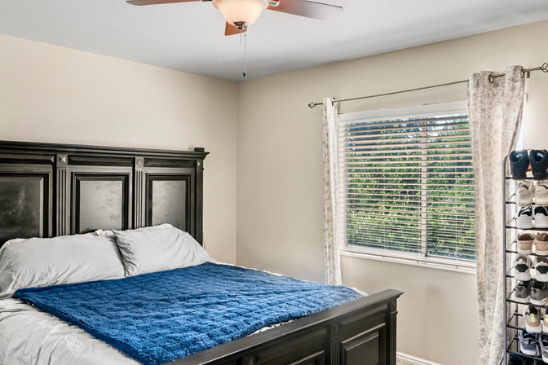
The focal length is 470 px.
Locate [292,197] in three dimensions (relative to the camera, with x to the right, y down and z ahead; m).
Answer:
(0.18, 0.15, 4.56)

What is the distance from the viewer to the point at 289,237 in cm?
459

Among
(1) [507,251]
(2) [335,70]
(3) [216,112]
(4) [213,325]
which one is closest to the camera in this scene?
(4) [213,325]

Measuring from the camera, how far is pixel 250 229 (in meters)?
4.98

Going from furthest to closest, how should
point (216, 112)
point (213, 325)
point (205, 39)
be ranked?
point (216, 112), point (205, 39), point (213, 325)

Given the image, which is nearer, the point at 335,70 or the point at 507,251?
the point at 507,251

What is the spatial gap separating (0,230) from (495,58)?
3722 mm

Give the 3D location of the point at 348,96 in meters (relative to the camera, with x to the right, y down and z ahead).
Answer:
(0.66, -0.75, 4.10)

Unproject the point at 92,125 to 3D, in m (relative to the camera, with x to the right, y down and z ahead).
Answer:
(-1.53, -0.48, 4.03)

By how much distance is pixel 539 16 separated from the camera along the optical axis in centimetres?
294

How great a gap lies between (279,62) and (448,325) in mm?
2589

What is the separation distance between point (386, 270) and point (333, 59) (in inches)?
73.2

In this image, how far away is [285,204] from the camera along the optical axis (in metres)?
4.62

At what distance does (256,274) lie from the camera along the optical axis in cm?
361

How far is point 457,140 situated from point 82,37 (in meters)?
2.87

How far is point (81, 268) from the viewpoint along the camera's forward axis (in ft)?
11.0

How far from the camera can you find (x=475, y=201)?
323cm

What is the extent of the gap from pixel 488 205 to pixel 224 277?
6.33 ft

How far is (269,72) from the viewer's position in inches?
182

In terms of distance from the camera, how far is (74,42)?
3.69 metres

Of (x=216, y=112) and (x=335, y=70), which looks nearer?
(x=335, y=70)

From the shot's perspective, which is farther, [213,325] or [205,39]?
[205,39]

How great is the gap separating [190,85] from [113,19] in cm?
160
